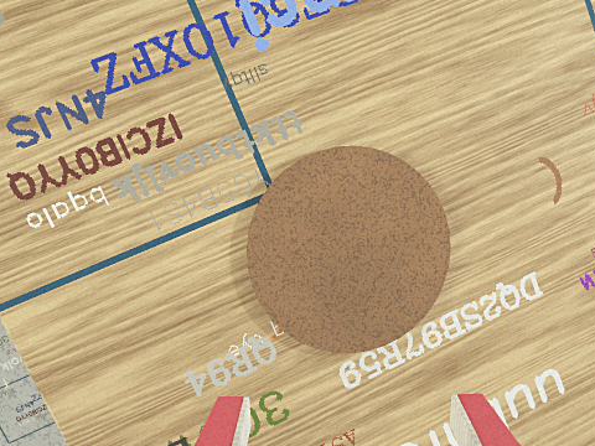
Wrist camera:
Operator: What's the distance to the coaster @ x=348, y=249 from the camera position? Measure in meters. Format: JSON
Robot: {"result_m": 0.202}
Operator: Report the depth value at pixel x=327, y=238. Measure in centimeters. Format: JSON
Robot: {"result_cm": 20.1}
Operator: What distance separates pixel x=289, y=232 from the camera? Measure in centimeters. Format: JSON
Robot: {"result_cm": 19.8}
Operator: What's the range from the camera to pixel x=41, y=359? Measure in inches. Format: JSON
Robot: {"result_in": 7.6}
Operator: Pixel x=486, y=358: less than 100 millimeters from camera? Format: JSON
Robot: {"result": false}
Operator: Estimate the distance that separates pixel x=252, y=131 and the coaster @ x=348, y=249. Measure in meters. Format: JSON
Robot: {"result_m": 0.069}
